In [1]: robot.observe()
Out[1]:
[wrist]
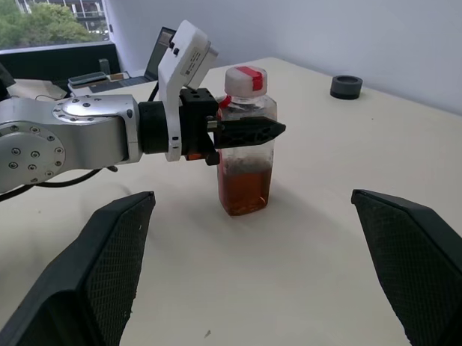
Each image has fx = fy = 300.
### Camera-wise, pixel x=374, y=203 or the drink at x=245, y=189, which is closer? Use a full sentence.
Pixel x=374, y=203 and the drink at x=245, y=189 differ in depth, and the closer of them is pixel x=374, y=203.

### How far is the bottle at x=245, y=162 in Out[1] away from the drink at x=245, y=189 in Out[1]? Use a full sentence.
Between the bottle at x=245, y=162 in Out[1] and the drink at x=245, y=189 in Out[1], the distance is 3.5 centimeters.

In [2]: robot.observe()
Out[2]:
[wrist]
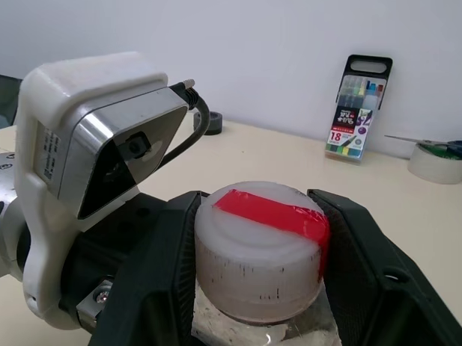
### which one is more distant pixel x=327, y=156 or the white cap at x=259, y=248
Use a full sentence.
Of pixel x=327, y=156 and the white cap at x=259, y=248, the one farther from the camera is pixel x=327, y=156.

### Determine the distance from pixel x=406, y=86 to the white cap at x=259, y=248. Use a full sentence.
The white cap at x=259, y=248 lies at a distance from pixel x=406, y=86 of about 59.9 centimeters.

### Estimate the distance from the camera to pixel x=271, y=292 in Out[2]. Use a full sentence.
Looking through the camera, pixel x=271, y=292 in Out[2] is about 7.4 centimeters away.

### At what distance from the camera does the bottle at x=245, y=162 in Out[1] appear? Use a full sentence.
The depth at the bottle at x=245, y=162 in Out[1] is 29.5 centimeters.

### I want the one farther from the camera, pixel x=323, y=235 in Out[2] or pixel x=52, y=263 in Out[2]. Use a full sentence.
Of pixel x=323, y=235 in Out[2] and pixel x=52, y=263 in Out[2], the more remote from the camera is pixel x=52, y=263 in Out[2].

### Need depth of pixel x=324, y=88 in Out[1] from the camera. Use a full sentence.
Measured from the camera, pixel x=324, y=88 in Out[1] is 68.6 centimeters away.

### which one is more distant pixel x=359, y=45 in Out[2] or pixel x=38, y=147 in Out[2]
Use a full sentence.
Comparing how far pixel x=359, y=45 in Out[2] and pixel x=38, y=147 in Out[2] are from the camera, the farther is pixel x=359, y=45 in Out[2].

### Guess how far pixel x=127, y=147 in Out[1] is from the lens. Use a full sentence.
Pixel x=127, y=147 in Out[1] has a depth from the camera of 25.9 centimeters.

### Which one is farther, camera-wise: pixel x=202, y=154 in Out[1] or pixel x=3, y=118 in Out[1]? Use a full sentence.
Comparing pixel x=3, y=118 in Out[1] and pixel x=202, y=154 in Out[1], the more distant object is pixel x=202, y=154 in Out[1].

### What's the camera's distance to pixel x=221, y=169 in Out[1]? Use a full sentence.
Pixel x=221, y=169 in Out[1] lies at roughly 30.5 centimeters from the camera.

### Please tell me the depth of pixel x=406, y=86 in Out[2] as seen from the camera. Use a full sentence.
Pixel x=406, y=86 in Out[2] lies at roughly 54.9 centimeters from the camera.

